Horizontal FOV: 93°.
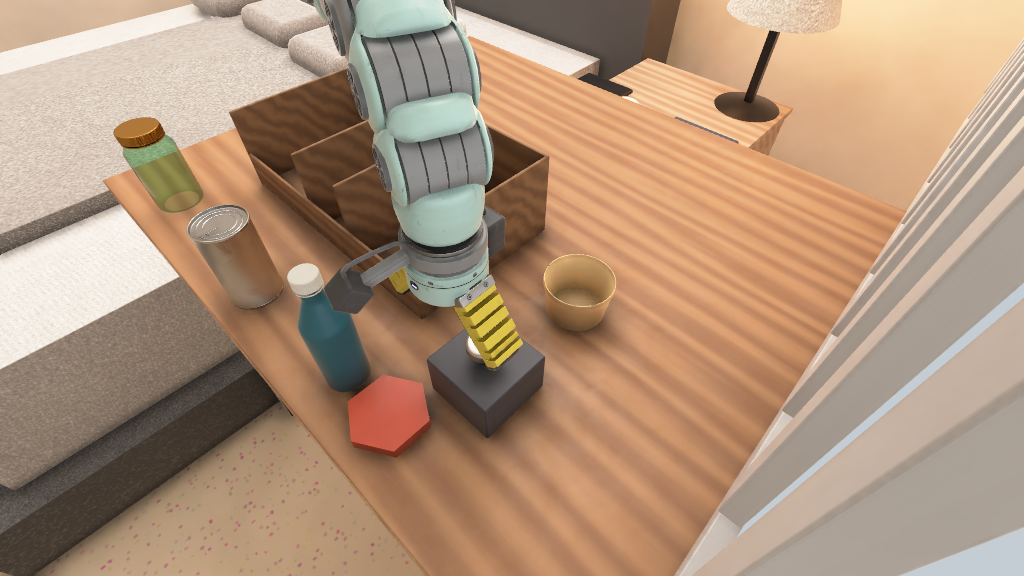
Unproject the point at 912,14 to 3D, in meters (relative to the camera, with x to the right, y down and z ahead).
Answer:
(1.136, -0.775, 1.384)

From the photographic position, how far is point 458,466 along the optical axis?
0.498 m

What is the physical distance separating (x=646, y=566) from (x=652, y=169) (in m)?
0.625

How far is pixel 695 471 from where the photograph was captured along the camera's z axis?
49.5cm

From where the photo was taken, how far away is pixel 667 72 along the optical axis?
164.0 cm

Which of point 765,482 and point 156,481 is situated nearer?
point 765,482

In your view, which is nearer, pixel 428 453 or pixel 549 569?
pixel 549 569

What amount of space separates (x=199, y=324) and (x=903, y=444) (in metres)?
1.369

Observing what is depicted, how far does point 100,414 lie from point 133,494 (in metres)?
0.236

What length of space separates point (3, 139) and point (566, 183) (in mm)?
1645

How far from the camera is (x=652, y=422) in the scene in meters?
0.530

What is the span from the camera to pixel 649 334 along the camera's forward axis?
0.610 m

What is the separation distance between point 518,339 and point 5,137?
179.5 centimetres

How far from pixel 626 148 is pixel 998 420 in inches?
33.99

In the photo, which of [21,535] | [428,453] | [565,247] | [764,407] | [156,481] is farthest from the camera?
[156,481]

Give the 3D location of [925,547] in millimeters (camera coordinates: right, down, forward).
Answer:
(93, 58, 109)

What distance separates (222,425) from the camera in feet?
4.265

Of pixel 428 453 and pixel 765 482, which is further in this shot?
pixel 428 453

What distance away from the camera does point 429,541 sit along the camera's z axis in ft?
1.479

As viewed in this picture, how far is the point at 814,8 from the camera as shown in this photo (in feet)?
3.846

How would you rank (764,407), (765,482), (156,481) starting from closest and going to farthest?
1. (765,482)
2. (764,407)
3. (156,481)

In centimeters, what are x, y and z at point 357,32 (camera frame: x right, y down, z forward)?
(-8.9, -14.8, 28.3)

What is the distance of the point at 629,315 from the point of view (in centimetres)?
63.0
